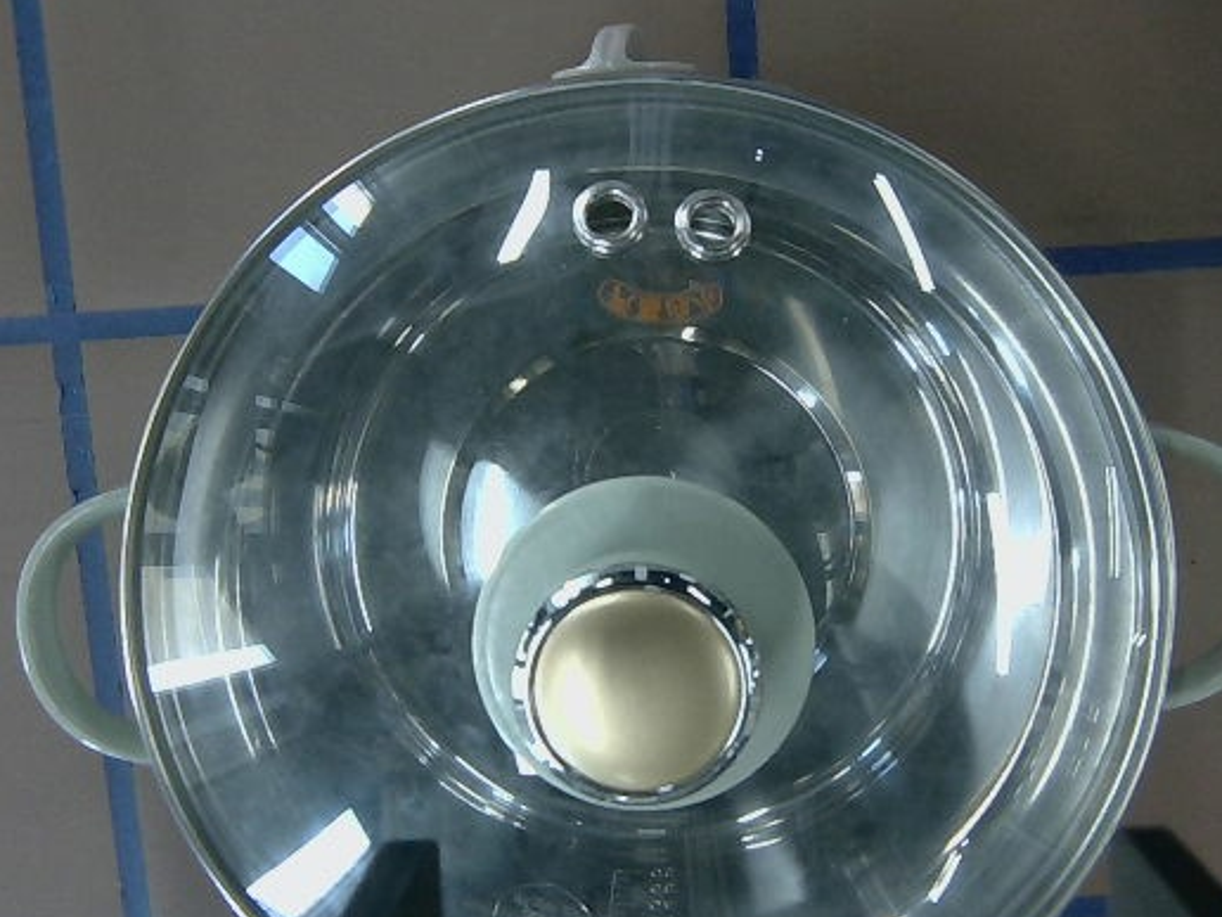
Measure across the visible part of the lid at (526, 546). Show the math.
Actual span ≈ 23.8 cm
Edge pixels: (128, 549), (1168, 542)
Apparent span = sqrt((1168 - 128)^2 + (549 - 542)^2) = 1040 px
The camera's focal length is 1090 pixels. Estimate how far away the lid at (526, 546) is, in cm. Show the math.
Distance from the camera = focal length * actual span / apparent span = 1090 * 23.8 / 1040 = 24.9 cm
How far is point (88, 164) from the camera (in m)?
0.375
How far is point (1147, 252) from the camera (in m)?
0.378
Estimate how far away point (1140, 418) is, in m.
0.245
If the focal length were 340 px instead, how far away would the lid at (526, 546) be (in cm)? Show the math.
Distance from the camera = focal length * actual span / apparent span = 340 * 23.8 / 1040 = 7.8 cm
